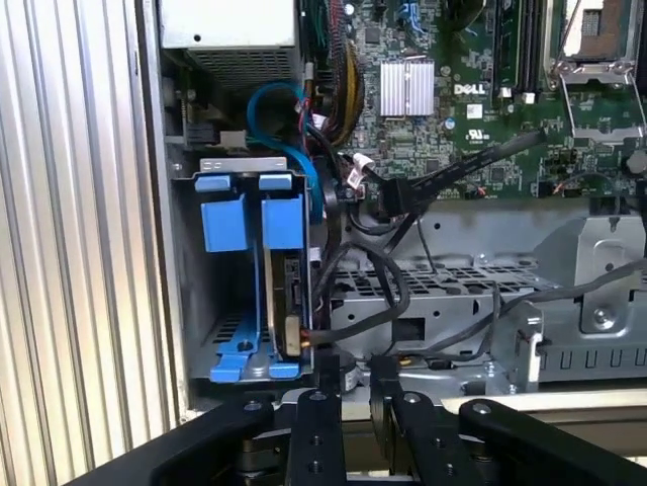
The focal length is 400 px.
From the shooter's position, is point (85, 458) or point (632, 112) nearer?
point (632, 112)

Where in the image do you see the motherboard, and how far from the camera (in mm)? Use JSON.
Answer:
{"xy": [435, 61], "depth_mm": 326}

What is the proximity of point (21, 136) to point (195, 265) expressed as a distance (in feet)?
0.77

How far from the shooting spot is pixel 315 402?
11.1 cm

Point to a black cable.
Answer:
[389,294]

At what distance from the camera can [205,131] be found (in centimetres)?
21.5

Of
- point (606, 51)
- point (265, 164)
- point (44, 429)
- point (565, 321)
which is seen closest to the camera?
point (265, 164)

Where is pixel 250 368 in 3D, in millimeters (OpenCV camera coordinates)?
(-43, 71, 234)

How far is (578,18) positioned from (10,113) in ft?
1.58

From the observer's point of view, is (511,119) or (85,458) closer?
(511,119)

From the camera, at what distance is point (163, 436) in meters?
0.09

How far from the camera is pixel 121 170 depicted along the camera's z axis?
35.1cm

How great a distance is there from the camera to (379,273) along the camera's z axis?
27.9 cm

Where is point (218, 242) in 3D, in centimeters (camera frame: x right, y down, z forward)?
(-5.5, -0.3, 20.9)

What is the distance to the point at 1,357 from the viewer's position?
371 millimetres

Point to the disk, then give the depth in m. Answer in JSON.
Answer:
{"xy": [290, 289], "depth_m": 0.222}

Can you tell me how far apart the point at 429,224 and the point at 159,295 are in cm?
25.8

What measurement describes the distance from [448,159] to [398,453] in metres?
0.29

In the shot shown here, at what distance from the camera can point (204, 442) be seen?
91 millimetres

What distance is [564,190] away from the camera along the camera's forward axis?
34.8 centimetres
